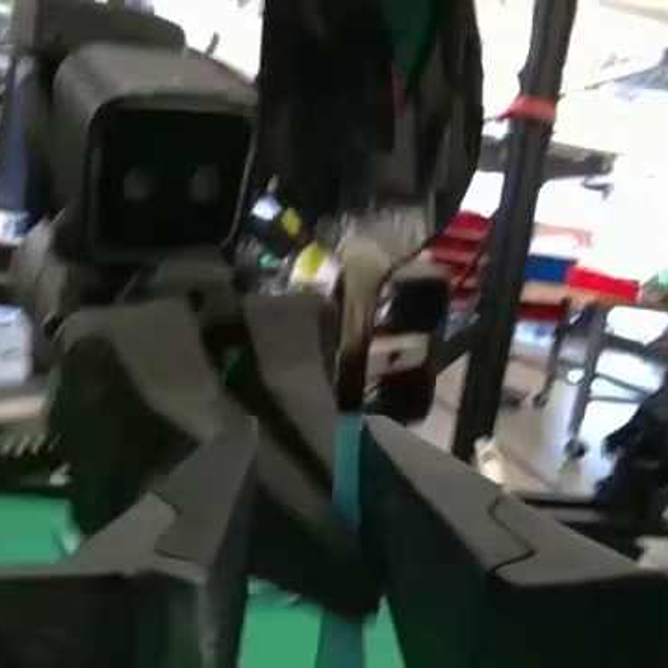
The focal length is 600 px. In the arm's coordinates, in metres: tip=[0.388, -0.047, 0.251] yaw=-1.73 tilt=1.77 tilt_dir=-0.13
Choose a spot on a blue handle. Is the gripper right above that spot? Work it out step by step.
Blue handle: pixel (349, 487)
Spot straight below the gripper: (312, 488)
Gap right in the image ≈ 0.007 m
Gap up in the image ≈ 0.001 m
Image right, in the arm's axes = (cos(yaw), sin(yaw)) = (cos(-1.73), sin(-1.73)) = (-0.159, -0.987)
Image up, in the arm's axes = (-sin(yaw), cos(yaw)) = (0.987, -0.159)
Move = gap right × image right + gap up × image up = 0.007 × (-0.159, -0.987) + 0.001 × (0.987, -0.159) = (0.000, -0.007) m
Goal = tip + move = (0.388, -0.047) + (0.000, -0.007) = (0.388, -0.054) m
Length of the move = √(0.000² + (-0.007)²) = 0.007 m
Lined up (within 0.02 m)? 0.007 < 0.02, so yes
